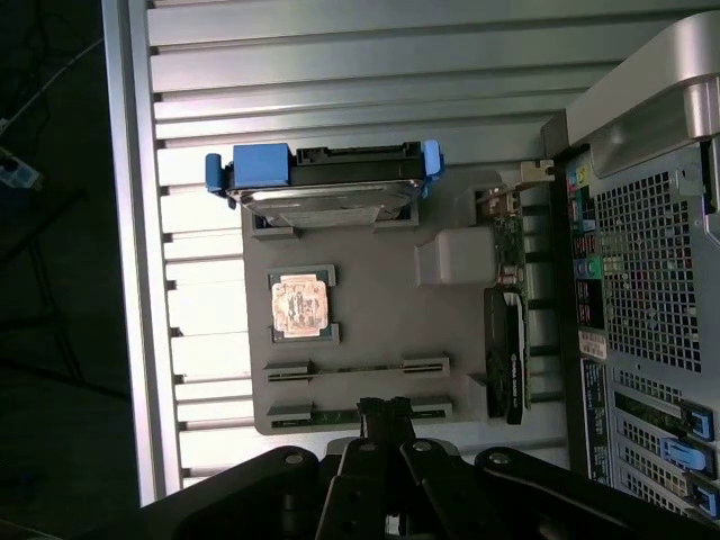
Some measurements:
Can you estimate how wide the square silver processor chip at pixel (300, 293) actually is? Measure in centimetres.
Maybe 4.3 cm.
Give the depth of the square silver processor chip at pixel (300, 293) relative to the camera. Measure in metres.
0.349 m.
